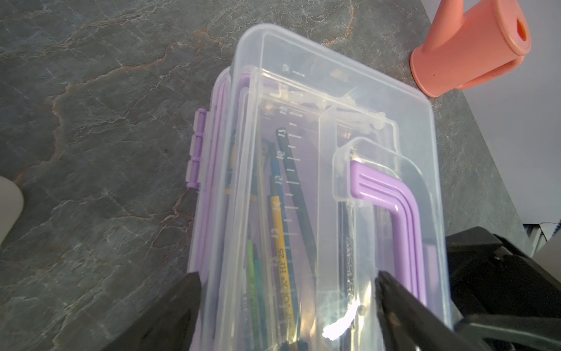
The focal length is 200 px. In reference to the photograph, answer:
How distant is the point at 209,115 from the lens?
0.139 metres

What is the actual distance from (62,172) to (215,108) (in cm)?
13.3

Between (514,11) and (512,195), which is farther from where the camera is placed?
(512,195)

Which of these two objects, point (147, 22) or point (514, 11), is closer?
point (147, 22)

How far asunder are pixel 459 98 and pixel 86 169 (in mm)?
612

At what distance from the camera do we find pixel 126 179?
0.548ft

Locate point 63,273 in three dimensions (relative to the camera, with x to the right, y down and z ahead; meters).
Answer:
(-0.160, 0.069, 0.144)

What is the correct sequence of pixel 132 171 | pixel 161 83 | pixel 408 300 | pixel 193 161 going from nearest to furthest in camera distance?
pixel 408 300
pixel 193 161
pixel 132 171
pixel 161 83

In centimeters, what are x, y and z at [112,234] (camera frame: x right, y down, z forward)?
(-13.7, 4.6, 15.8)

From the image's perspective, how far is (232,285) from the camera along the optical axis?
8.9 cm

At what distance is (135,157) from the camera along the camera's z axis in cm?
17.2

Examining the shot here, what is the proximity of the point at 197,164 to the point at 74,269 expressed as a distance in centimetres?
12.0

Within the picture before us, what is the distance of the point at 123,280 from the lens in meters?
0.156

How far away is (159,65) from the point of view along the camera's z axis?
0.192 m

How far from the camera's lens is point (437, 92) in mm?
359

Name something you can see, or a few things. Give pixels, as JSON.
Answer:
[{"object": "purple handle", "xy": [392, 200]}]

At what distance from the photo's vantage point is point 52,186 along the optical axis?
14.9 centimetres
